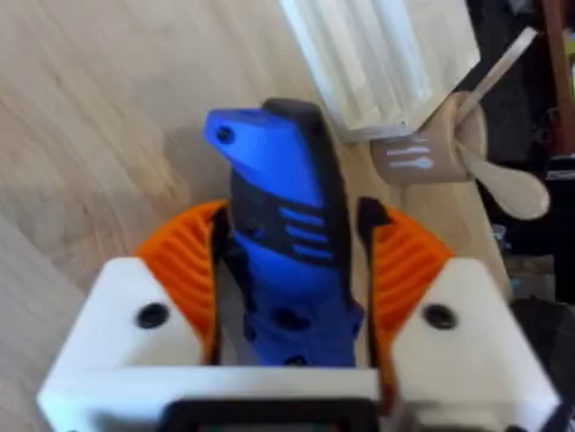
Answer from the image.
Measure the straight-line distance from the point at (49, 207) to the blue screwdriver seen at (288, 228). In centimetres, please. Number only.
9.6

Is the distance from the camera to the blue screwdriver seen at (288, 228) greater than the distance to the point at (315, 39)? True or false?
False

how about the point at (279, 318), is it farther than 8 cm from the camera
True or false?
True

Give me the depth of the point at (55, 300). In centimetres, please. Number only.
17.5

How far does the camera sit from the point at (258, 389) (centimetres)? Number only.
10.0

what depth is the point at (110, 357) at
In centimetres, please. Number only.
11.4

